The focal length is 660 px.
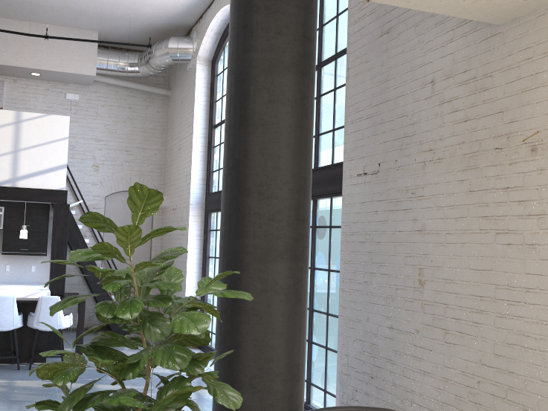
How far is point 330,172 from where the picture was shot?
6407 mm

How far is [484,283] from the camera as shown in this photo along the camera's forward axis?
3802 millimetres

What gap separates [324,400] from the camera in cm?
635

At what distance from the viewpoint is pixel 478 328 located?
3.83 m

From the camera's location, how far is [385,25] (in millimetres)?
5036

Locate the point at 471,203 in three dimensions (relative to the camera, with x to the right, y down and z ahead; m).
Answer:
(1.18, -0.01, 3.95)

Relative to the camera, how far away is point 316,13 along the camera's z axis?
3892mm

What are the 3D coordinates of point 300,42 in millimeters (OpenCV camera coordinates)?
(152, -926, 3743)

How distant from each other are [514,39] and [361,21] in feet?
6.31

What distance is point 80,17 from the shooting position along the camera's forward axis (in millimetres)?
11035

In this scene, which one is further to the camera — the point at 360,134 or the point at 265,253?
the point at 360,134

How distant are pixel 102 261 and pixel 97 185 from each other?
1.44 meters

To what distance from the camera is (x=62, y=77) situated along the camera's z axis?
469 inches

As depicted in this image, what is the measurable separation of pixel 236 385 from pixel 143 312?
220 centimetres

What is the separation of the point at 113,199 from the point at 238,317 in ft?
31.0

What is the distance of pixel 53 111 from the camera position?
1221 centimetres

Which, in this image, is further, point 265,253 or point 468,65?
point 468,65

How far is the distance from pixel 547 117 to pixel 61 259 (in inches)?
304

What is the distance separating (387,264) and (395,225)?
0.30 meters

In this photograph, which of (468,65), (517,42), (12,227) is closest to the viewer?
(517,42)

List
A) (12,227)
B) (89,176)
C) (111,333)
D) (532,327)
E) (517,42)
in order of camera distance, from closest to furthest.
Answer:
(111,333)
(532,327)
(517,42)
(12,227)
(89,176)

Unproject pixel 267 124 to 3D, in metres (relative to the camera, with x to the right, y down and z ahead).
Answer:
(-0.04, -0.45, 3.66)

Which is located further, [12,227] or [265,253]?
[12,227]
